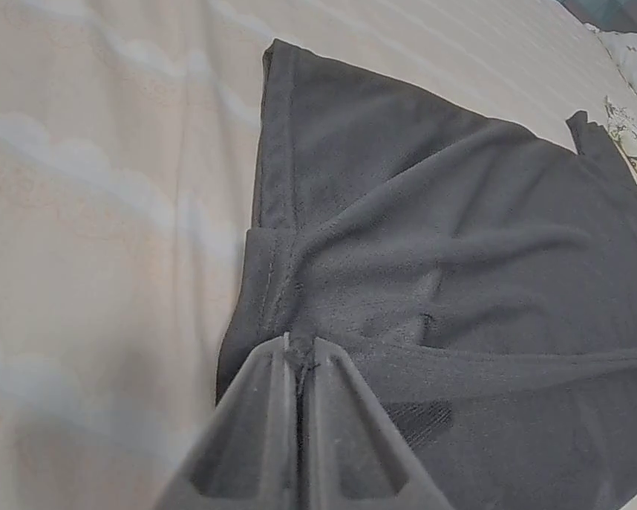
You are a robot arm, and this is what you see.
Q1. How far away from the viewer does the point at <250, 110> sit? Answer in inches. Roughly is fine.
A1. 7

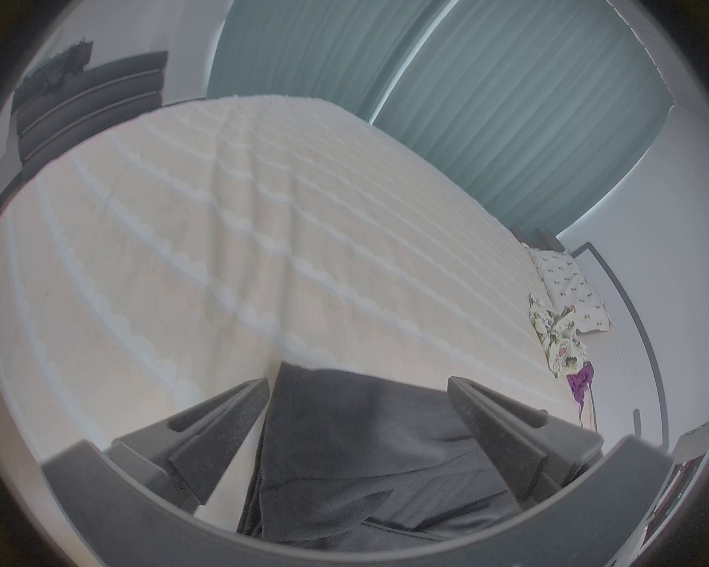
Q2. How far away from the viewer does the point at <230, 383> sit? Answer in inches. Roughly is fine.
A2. 5

